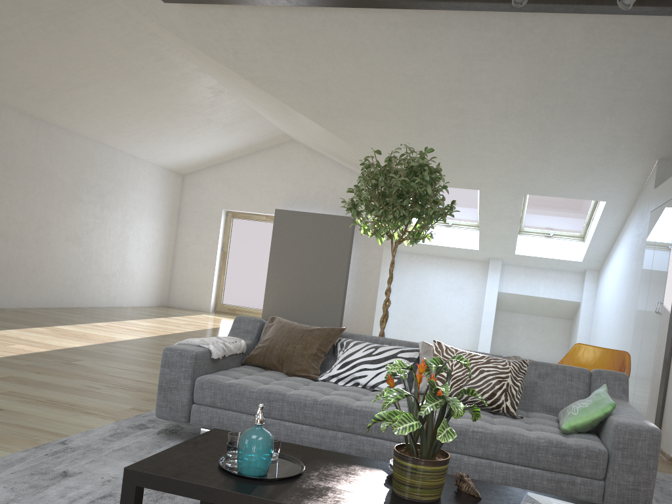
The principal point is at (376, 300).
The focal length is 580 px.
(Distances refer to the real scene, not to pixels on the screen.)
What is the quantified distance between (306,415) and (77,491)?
1058 millimetres

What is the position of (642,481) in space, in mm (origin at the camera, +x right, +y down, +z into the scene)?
(1193, 812, 2614)

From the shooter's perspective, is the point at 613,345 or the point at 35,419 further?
the point at 613,345

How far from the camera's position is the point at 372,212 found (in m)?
3.93

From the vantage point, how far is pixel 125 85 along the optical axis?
8.09 meters

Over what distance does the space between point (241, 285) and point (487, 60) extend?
7.77 m

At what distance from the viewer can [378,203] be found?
12.7ft

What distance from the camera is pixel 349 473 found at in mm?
2104

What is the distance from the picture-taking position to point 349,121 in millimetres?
7124

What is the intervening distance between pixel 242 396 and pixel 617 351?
3619 mm

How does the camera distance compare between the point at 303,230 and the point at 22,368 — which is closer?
the point at 22,368

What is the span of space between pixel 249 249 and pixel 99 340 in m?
5.87

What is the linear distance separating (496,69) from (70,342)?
17.1ft

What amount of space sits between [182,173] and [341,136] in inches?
231

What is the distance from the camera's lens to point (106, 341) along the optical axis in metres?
6.49

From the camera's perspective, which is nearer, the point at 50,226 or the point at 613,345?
the point at 613,345

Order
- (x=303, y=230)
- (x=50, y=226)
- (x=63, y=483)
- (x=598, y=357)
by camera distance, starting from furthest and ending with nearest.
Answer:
(x=303, y=230) → (x=50, y=226) → (x=598, y=357) → (x=63, y=483)

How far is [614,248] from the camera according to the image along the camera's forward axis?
8489mm

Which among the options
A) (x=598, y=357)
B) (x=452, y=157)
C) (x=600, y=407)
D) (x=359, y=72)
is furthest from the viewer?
(x=452, y=157)

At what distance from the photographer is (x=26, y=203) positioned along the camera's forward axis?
841cm

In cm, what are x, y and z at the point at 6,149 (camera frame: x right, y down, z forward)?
(-506, -206, 796)

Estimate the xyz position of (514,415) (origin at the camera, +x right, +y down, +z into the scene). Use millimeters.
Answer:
(728, 606, 3075)

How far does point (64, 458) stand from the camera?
2765 mm
